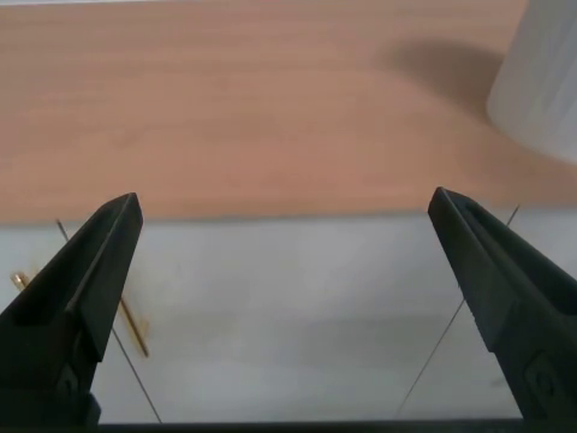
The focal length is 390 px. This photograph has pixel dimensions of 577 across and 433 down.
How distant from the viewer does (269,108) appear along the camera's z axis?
15.14 inches

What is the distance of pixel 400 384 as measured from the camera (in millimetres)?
629

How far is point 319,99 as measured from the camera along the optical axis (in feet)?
1.311

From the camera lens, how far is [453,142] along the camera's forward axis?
1.130ft

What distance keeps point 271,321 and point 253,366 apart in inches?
5.45

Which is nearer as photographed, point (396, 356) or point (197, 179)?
point (197, 179)

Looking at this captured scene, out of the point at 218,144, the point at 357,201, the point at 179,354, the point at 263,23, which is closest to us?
the point at 357,201

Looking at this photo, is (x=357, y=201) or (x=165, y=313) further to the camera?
(x=165, y=313)

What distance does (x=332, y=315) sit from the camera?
442mm

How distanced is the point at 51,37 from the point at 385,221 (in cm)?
53.8

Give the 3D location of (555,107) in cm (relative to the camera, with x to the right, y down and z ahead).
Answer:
(20.7, -8.4, 31.9)

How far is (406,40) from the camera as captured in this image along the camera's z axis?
0.523m

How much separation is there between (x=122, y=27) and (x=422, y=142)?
48.1cm

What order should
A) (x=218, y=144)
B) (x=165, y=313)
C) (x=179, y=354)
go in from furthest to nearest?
(x=179, y=354), (x=165, y=313), (x=218, y=144)

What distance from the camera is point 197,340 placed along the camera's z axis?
47.1 centimetres

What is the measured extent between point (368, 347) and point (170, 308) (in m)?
0.262

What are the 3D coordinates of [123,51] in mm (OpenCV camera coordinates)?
(-216, -216, 497)

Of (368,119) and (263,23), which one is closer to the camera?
(368,119)

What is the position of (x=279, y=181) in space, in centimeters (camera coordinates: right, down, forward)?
(-0.8, -2.7, 30.3)

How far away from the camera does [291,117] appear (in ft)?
1.224

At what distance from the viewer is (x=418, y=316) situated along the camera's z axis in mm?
458

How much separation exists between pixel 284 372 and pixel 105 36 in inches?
21.44

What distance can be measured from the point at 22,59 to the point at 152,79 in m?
0.204
